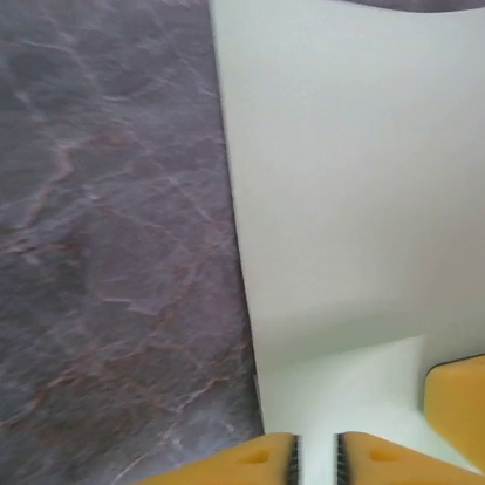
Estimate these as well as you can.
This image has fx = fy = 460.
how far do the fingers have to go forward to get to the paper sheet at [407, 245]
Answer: ~3.0 in
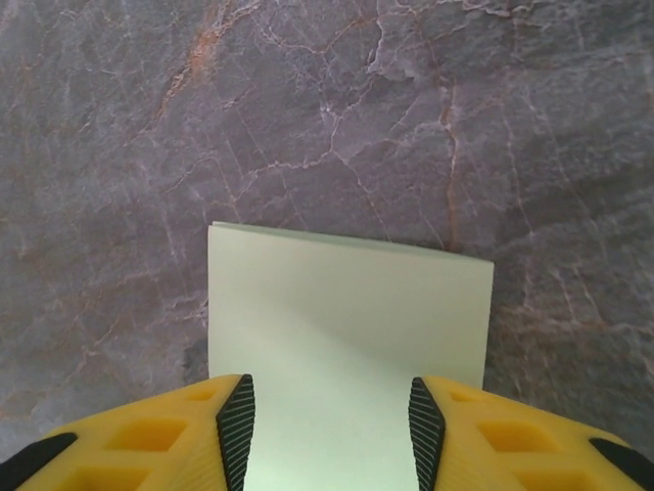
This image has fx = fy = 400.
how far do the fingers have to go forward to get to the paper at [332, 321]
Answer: ~1.1 in
